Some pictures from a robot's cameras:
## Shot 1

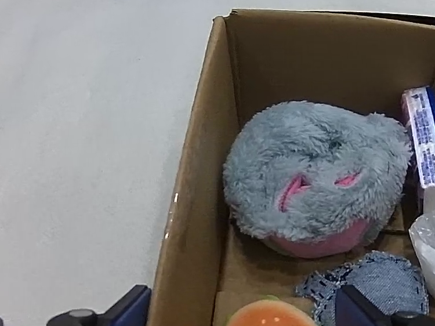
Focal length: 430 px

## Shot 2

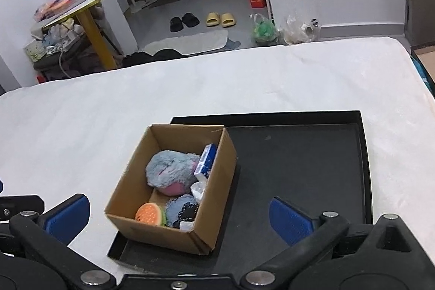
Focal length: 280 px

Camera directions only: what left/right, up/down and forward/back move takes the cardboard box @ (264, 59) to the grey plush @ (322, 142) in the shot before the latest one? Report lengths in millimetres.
right: 26 millimetres / down: 51 millimetres / back: 31 millimetres
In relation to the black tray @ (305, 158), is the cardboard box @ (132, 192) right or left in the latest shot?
left
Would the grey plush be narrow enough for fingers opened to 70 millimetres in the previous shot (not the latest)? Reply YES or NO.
NO
